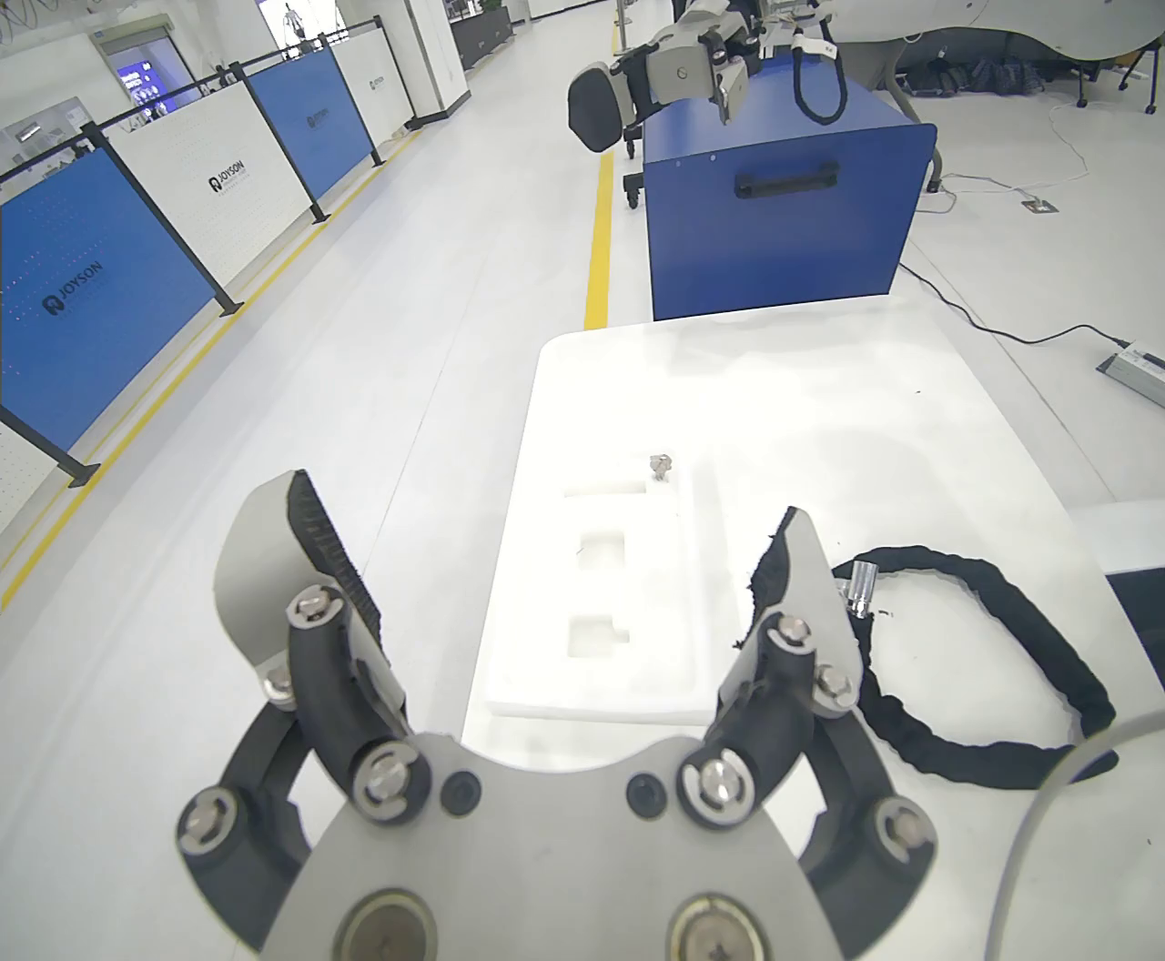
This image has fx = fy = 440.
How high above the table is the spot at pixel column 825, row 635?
33.1 cm
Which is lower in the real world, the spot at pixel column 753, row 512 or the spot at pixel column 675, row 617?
the spot at pixel column 753, row 512
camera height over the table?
42.6 cm
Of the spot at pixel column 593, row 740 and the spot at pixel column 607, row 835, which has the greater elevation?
the spot at pixel column 607, row 835
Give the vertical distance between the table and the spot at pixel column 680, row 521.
3.3 cm
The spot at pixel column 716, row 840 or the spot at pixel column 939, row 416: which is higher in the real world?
the spot at pixel column 716, row 840
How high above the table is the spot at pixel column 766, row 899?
35.6 cm
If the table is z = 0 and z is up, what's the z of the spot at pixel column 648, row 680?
2.8 cm
